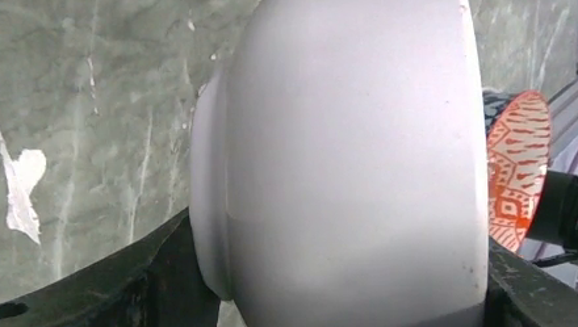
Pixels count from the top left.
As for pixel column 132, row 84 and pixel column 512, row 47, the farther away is pixel column 512, row 47.
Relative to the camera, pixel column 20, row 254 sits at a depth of 21.0cm.
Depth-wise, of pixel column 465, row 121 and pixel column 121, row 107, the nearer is pixel column 465, row 121.
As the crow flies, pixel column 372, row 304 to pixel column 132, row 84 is 16.5cm.
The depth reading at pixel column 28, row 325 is 7.1cm.
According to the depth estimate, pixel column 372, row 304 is 9.2cm from the camera.
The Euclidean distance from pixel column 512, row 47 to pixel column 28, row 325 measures 48.9cm.
